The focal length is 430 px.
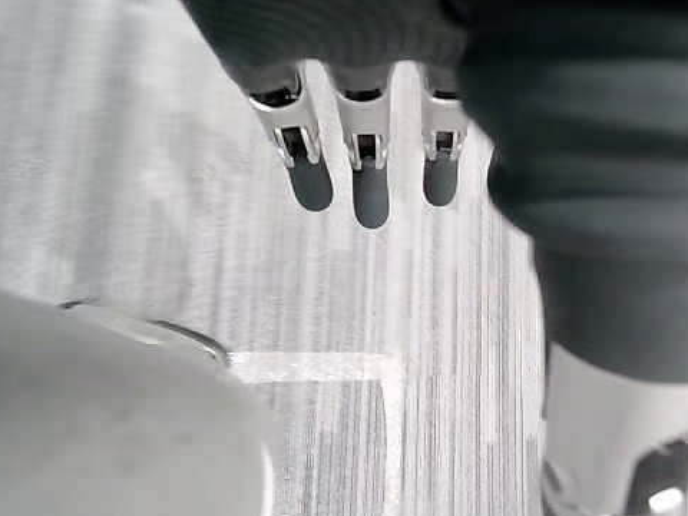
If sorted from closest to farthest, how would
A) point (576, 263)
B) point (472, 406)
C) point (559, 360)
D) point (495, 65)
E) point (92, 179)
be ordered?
point (495, 65)
point (576, 263)
point (559, 360)
point (92, 179)
point (472, 406)

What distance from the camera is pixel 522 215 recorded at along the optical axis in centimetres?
5.9

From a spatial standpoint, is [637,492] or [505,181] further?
[637,492]

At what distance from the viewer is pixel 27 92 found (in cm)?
49.9

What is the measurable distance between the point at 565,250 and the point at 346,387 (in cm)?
57.4

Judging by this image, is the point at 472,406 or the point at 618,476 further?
the point at 472,406

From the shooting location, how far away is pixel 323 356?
23.27 inches

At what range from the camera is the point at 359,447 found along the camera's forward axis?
599 mm

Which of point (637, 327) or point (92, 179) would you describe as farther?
point (92, 179)

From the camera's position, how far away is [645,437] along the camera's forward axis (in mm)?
77

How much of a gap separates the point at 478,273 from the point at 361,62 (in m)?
0.676

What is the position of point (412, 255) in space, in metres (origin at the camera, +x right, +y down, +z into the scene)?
(0.109, -0.003, 0.678)

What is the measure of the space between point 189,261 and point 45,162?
17.2cm

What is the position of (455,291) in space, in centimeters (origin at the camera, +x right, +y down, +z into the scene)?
(18.7, 5.7, 70.7)

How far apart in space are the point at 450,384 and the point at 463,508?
0.200 metres

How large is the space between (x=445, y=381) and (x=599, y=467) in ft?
2.039

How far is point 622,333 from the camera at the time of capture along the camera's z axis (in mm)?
88

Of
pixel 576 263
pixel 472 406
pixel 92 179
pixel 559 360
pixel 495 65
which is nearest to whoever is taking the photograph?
pixel 495 65

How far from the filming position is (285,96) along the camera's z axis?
0.108 meters

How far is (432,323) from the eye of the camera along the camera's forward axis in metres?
0.678

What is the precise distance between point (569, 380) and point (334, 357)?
1.681 feet

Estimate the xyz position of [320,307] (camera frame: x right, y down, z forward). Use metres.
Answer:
(-0.032, 0.069, 0.598)

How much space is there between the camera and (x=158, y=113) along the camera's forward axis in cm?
54.7
